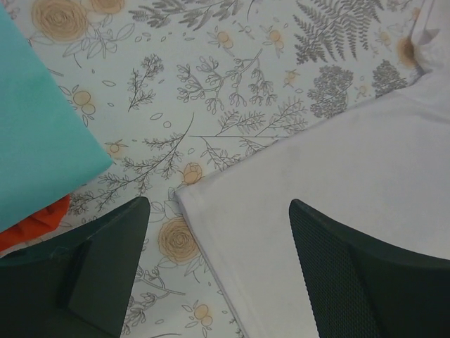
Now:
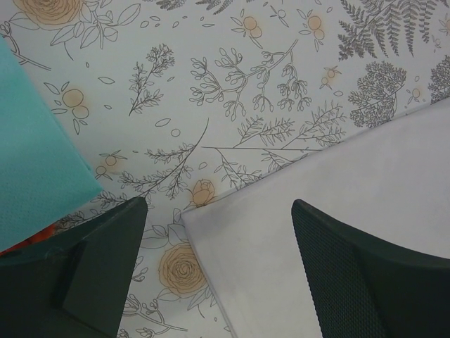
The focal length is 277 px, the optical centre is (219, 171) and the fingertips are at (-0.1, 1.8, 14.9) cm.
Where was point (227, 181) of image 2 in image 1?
[212, 163]
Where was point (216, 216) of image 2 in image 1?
[204, 193]
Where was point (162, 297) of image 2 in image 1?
[162, 265]
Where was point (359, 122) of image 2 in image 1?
[318, 113]
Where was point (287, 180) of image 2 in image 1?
[263, 162]
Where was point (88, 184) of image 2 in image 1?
[102, 158]
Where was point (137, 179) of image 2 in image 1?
[137, 163]
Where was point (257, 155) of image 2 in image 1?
[236, 142]
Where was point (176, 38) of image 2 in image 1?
[164, 49]
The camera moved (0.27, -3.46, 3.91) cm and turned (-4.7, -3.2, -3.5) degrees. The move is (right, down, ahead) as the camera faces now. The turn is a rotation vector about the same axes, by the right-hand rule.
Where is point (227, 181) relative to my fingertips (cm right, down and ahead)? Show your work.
Match in image 1: (212, 163)
Lens distortion: small
With the camera's turn undone = (212, 163) rotated by (4.7, 3.2, 3.5) degrees = (229, 140)
Parallax in y = 140 - 181 = -41 px
Pixels from centre = 140 - 171 = -31 px
Depth = (focal length * move down - pixels from centre * move ahead) / parallax = (277 * (-3.46) - (-31) * 3.91) / (-41) = (-958.42 - (-121.21)) / (-41) = -837.21 / (-41) = 20.4 cm
Right of the camera = (x - centre x) * depth / focal length = (227 - 219) * 20.4 / 277 = 0.6 cm
Down from the camera = (y - centre y) * depth / focal length = (181 - 171) * 20.4 / 277 = 0.7 cm
From the fingertips = (right, down, depth) - fingertips = (0.6, 0.7, 20.4) - (-0.1, 1.8, 14.9) = (0.7, -1.1, 5.5) cm
If I closed now, would that point be between the fingertips? no
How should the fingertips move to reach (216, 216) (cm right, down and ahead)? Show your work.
Match in image 1: (204, 193)
Lens distortion: small
With the camera's turn undone = (204, 193) rotated by (4.7, 3.2, 3.5) degrees = (219, 170)
Parallax in y = 170 - 216 = -46 px
Pixels from centre = 170 - 171 = -1 px
Depth = (focal length * move down - pixels from centre * move ahead) / parallax = (277 * (-3.46) - (-1) * 3.91) / (-46) = (-958.42 - (-3.91)) / (-46) = -954.51 / (-46) = 20.8 cm
Right of the camera = (x - centre x) * depth / focal length = (216 - 219) * 20.8 / 277 = -0.2 cm
Down from the camera = (y - centre y) * depth / focal length = (216 - 171) * 20.8 / 277 = 3.4 cm
From the fingertips = (right, down, depth) - fingertips = (-0.2, 3.4, 20.8) - (-0.1, 1.8, 14.9) = (-0.1, 1.6, 5.9) cm
If I closed now, would that point be between the fingertips? no
